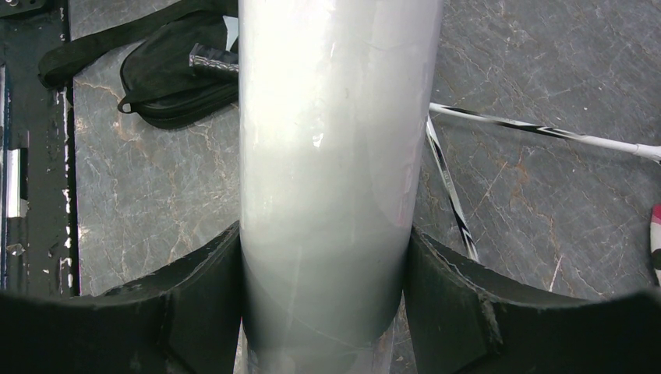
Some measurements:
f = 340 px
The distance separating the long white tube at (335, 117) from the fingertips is 7.1 cm.
